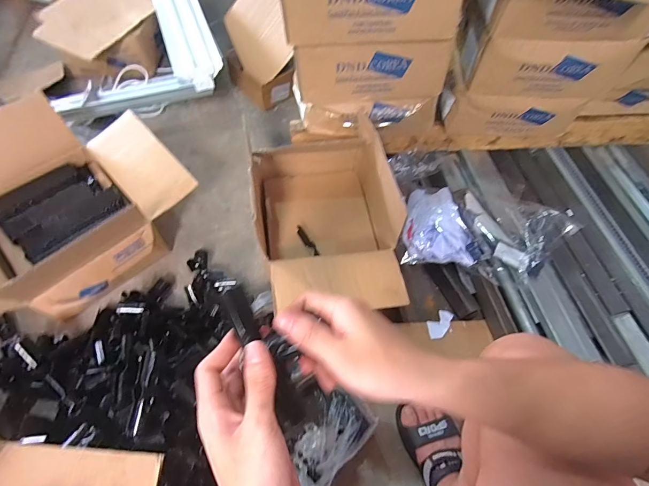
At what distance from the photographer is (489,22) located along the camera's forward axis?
2.208 feet

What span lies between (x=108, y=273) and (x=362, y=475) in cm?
66.0

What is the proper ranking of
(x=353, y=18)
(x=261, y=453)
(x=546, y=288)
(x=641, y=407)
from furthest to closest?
(x=546, y=288), (x=353, y=18), (x=641, y=407), (x=261, y=453)

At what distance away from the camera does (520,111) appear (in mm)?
822

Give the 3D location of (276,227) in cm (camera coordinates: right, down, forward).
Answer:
(-12.0, -4.0, 88.9)

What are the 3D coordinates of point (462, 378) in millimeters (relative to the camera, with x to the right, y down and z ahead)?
(111, 109, 286)

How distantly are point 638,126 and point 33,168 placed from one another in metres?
1.53

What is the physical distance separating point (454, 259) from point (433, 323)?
15.3cm

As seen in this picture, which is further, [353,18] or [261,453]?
[353,18]

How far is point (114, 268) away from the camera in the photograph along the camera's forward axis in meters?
0.76

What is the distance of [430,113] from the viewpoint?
85.7 centimetres

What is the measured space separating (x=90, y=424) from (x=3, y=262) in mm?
412

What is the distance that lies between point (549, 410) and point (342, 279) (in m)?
0.45

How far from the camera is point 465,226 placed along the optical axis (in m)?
0.79

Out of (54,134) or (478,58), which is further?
(54,134)

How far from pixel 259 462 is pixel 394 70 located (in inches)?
28.20

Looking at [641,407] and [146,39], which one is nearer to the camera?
[641,407]

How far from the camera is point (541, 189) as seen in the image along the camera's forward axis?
3.228 feet

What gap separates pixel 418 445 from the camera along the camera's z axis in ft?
2.21

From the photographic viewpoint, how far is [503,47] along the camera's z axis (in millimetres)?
698

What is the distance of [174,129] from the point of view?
1092 millimetres

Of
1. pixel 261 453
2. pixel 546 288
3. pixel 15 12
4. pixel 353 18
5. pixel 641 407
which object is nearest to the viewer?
pixel 261 453

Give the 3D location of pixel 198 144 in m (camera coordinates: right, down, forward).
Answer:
(-0.383, -0.297, 1.073)
